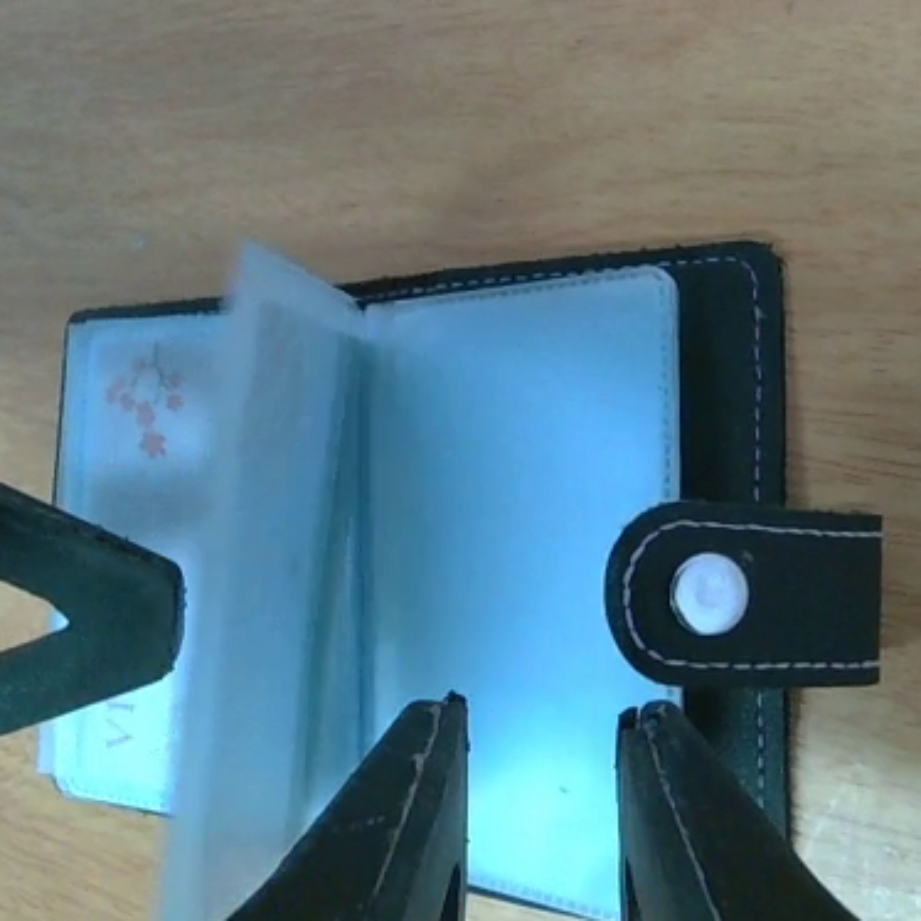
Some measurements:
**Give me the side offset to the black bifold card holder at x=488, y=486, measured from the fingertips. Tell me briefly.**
It comes to 0.8 cm to the left.

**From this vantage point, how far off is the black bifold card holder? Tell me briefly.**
That's 15.3 cm.

